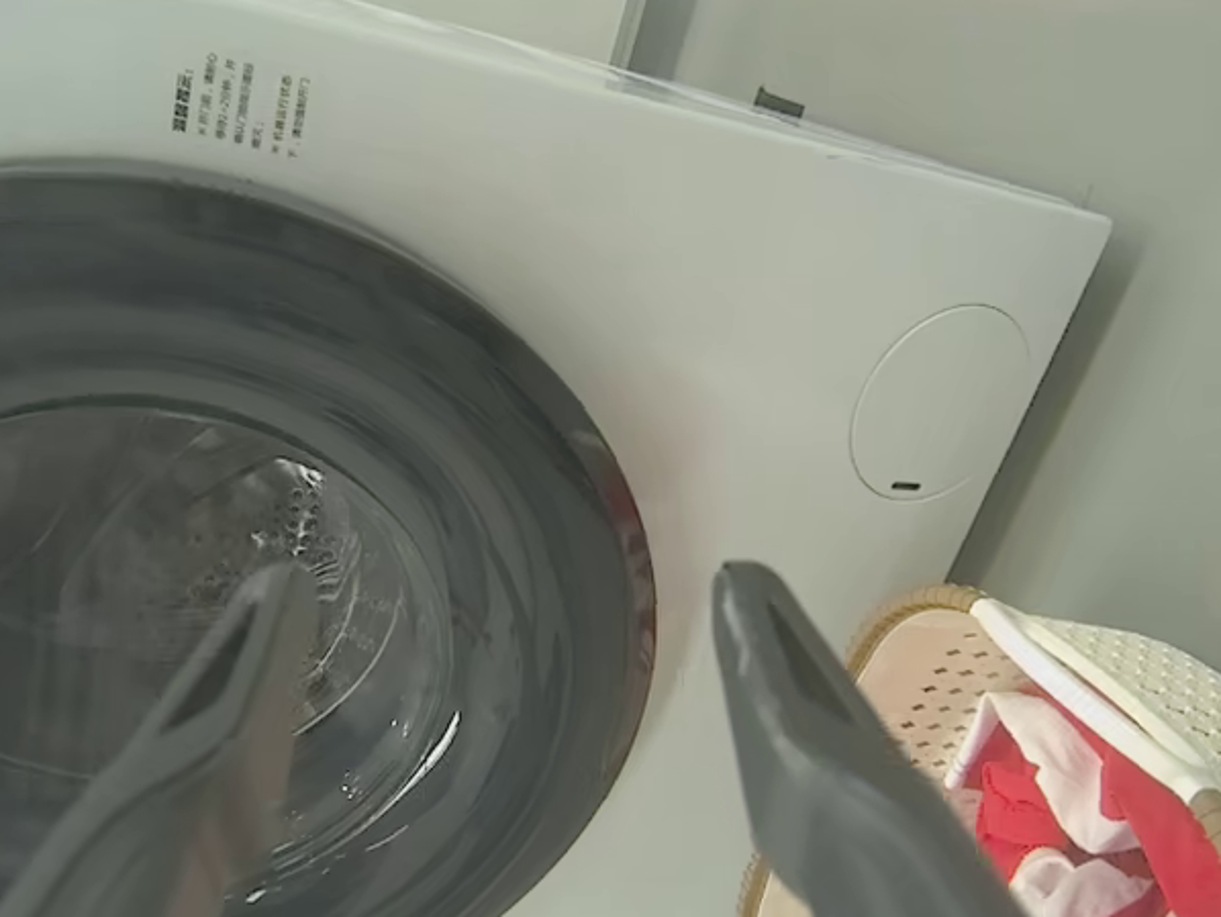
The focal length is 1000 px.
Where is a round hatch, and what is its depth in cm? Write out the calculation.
Pixel: (938, 403)
Endpoints: (891, 501), (993, 307)
Size in the image = sqrt((993 - 891)**2 + (501 - 307)**2) = 219 px
Actual size ~ 10.9 cm
Distance = focal length * actual size / size in the image = 1000 * 10.9 / 219 = 49.8 cm
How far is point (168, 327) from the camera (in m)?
0.38
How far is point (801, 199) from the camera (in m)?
0.44
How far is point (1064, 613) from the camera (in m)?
0.54
